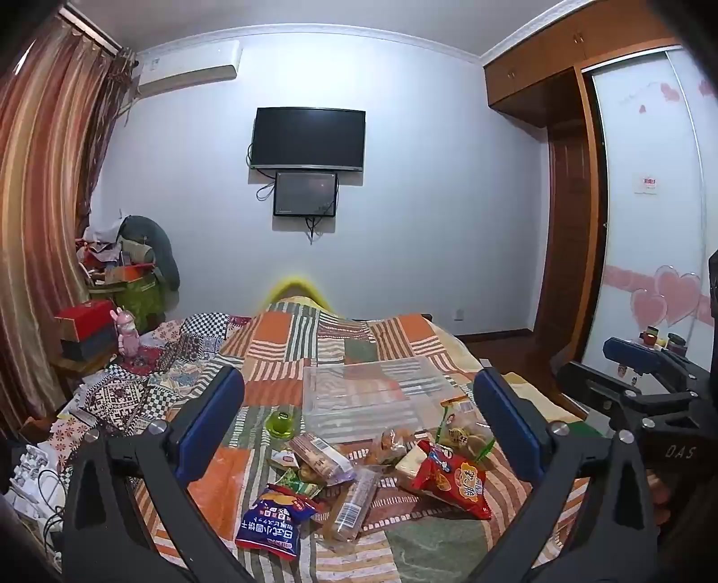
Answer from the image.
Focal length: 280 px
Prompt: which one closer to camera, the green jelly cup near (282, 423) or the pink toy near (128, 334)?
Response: The green jelly cup

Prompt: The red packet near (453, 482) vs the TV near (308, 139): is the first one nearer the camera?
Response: Yes

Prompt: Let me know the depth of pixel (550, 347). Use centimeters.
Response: Approximately 198.1 centimeters

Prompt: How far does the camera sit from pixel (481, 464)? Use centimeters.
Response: Approximately 31.6 centimeters

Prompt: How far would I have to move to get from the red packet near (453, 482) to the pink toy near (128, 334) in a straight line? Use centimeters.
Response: Approximately 120.2 centimeters

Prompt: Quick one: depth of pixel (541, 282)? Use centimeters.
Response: Approximately 215.0 centimeters

